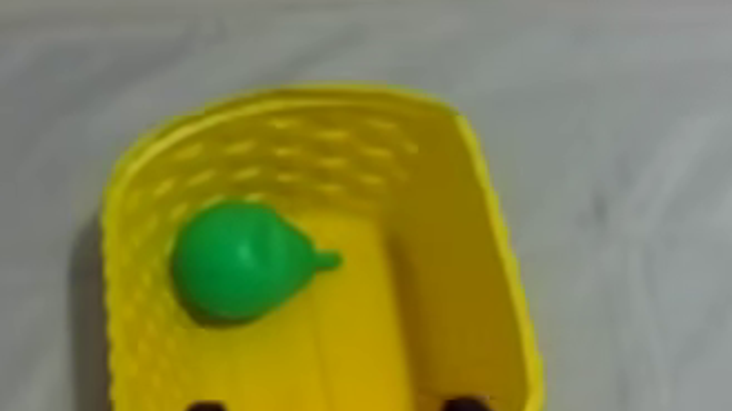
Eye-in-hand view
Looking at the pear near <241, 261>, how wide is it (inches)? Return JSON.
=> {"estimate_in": 3.0}
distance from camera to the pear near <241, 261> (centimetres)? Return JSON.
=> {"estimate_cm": 48.2}
